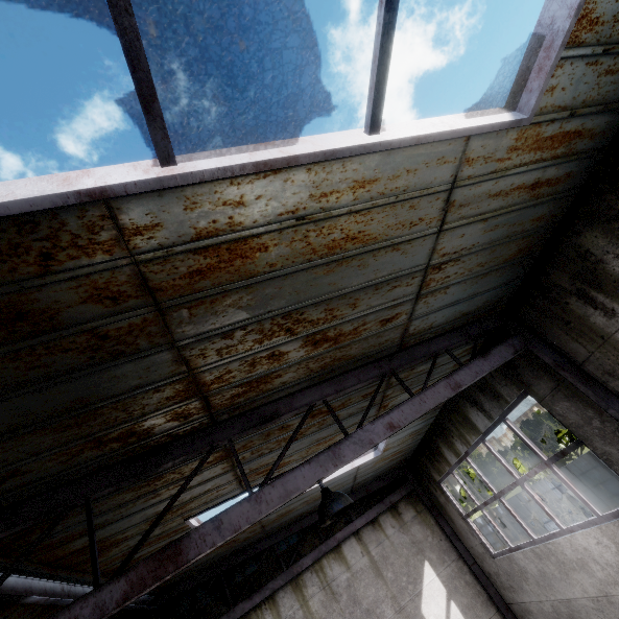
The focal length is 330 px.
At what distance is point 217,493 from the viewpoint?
5.89 metres

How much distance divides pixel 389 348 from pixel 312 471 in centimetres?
194

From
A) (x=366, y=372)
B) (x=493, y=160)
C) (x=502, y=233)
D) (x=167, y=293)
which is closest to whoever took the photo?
(x=167, y=293)

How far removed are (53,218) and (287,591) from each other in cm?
1101

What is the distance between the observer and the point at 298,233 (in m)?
2.67

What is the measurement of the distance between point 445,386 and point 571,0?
3.98m

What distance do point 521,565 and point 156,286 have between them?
10035mm

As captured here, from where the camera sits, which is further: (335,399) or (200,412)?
(335,399)

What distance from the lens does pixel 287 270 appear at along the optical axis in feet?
9.56

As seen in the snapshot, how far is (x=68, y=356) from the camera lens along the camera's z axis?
8.58 ft

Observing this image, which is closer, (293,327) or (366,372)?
(293,327)

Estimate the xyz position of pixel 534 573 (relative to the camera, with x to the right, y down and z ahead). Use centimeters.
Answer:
(501, 584, 740)

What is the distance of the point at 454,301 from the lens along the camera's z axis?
459 centimetres

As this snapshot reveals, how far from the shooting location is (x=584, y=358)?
4.65 meters

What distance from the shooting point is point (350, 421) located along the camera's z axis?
20.2 ft

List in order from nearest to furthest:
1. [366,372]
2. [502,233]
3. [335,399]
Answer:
[502,233], [366,372], [335,399]

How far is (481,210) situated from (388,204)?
4.18 feet

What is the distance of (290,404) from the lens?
439cm

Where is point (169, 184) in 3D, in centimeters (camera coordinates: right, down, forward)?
(-82, -75, 199)

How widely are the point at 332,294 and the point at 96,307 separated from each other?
201 centimetres

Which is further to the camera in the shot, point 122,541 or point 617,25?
point 122,541

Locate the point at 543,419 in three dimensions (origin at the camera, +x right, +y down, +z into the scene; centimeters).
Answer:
(2410, 1120, 3389)

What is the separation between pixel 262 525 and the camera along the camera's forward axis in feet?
28.9
